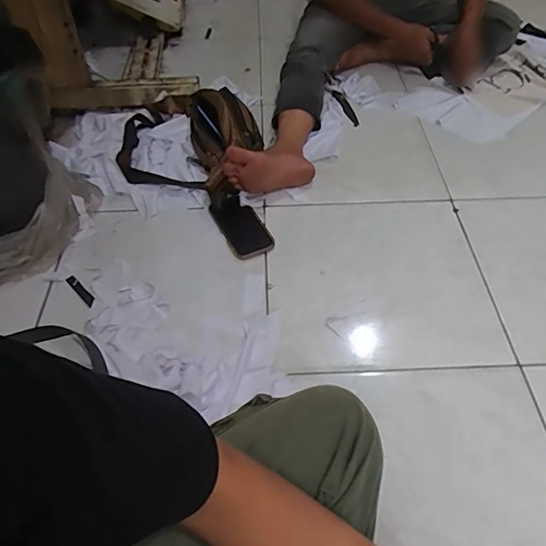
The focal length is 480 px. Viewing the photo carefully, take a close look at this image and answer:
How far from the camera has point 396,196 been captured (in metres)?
1.008

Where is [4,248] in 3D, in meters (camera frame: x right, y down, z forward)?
(-0.493, -0.046, 0.879)

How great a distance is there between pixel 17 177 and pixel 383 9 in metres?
1.059

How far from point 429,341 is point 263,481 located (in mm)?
456

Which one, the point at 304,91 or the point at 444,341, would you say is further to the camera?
the point at 304,91

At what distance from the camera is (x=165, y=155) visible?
42.23 inches

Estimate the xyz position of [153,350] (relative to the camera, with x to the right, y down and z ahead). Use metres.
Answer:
(-0.190, 0.124, 0.759)

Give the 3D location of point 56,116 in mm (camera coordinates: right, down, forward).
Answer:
(-578, -416, 1274)

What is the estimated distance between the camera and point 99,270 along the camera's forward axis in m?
0.907

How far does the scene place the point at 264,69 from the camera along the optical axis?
1310 mm

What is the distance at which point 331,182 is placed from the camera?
3.408 ft

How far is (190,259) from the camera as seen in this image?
898 mm

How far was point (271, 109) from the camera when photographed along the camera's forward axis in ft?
4.085

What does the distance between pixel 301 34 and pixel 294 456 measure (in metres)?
1.128

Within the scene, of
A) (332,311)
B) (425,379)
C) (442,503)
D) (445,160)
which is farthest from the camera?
(445,160)

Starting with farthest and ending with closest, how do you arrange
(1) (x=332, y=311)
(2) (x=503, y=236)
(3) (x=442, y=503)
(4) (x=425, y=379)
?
(2) (x=503, y=236) → (1) (x=332, y=311) → (4) (x=425, y=379) → (3) (x=442, y=503)

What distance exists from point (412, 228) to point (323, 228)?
174 millimetres

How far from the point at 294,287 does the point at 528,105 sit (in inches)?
33.41

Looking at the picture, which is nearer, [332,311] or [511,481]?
[511,481]

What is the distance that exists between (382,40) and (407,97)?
24.1 cm

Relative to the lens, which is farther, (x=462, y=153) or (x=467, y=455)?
(x=462, y=153)

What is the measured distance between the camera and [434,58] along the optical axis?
4.179 ft

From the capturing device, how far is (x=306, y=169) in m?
1.021
